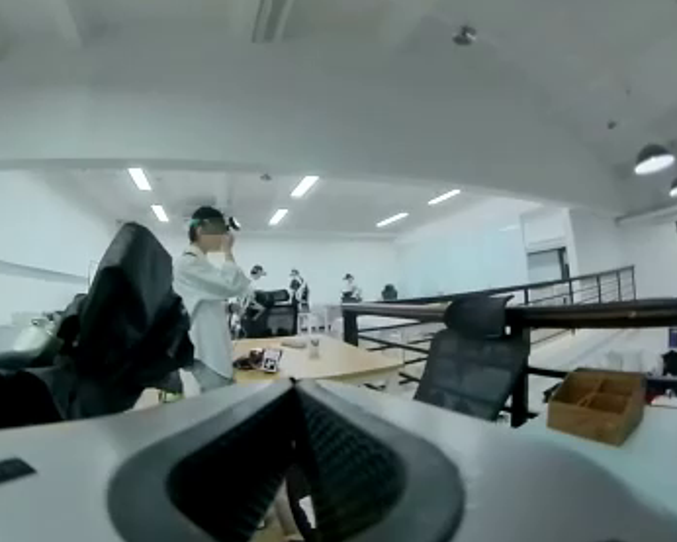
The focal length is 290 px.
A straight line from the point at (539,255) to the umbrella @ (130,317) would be 6.12 meters long.
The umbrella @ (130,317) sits 0.18 meters from the camera.
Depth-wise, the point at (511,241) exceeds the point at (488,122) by 1.85 meters.
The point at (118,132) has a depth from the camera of 1.69 meters.
